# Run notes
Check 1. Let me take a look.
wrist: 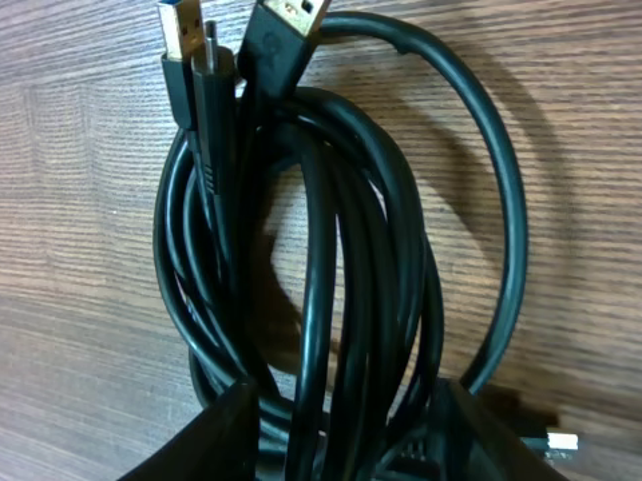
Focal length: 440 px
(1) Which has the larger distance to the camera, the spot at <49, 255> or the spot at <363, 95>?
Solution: the spot at <49, 255>
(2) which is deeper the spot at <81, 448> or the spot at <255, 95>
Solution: the spot at <81, 448>
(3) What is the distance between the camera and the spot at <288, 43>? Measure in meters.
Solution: approximately 0.099 m
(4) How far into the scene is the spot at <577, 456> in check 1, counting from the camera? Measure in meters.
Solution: approximately 0.120 m
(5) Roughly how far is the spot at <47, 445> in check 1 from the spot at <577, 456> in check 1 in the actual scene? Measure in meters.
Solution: approximately 0.260 m
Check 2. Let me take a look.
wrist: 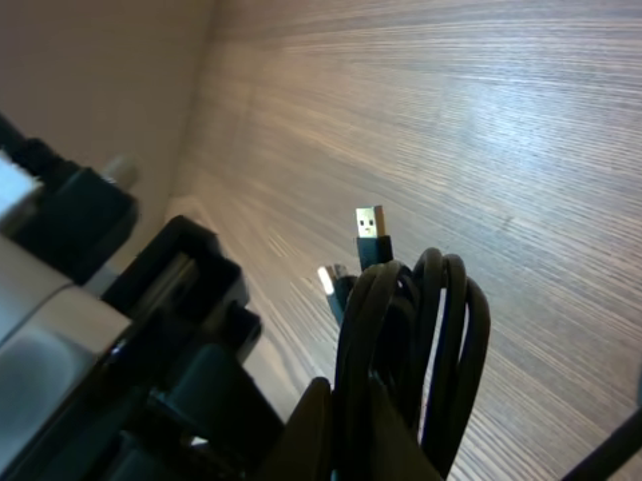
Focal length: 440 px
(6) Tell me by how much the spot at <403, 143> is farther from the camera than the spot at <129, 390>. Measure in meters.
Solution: approximately 0.291 m
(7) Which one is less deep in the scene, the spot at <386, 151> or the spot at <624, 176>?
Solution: the spot at <624, 176>
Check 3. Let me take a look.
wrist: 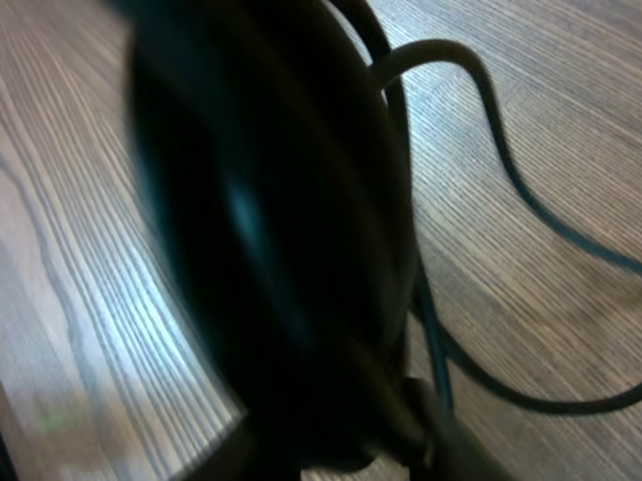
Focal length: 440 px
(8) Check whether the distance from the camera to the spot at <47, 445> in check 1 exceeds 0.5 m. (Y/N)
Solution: N
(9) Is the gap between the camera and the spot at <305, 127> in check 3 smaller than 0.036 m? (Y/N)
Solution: N
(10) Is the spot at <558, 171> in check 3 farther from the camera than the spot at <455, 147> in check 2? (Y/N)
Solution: N
